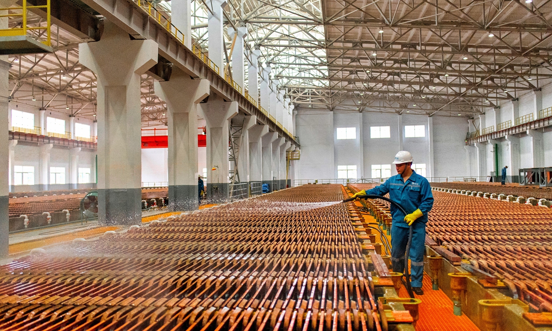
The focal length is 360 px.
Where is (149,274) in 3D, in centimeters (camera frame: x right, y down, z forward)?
(-117, 101, 336)

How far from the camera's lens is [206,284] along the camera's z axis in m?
3.11

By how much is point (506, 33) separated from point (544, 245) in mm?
23032

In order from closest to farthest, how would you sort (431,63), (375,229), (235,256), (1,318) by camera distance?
(1,318), (235,256), (375,229), (431,63)

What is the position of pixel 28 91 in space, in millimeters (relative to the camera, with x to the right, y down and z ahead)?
(-18579, -5582, 27250)

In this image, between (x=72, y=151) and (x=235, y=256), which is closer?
(x=235, y=256)

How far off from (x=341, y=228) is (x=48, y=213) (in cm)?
1046

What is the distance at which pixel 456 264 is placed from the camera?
4074 millimetres

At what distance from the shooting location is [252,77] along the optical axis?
25016mm

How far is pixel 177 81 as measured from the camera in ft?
48.4

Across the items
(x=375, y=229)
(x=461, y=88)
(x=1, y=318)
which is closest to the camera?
(x=1, y=318)

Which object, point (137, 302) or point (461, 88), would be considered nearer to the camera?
point (137, 302)

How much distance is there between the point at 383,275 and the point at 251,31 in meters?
26.9

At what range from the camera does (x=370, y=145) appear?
43.3 m

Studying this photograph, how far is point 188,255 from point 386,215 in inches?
228

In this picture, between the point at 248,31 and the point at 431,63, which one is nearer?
the point at 248,31

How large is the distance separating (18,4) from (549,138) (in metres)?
34.5

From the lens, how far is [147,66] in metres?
11.0

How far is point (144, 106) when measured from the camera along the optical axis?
34.9 m

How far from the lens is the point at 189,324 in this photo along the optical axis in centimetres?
240

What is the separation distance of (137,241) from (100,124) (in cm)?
675

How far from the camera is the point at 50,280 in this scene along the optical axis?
332cm

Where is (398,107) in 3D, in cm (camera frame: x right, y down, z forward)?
(1361, -641, 4025)
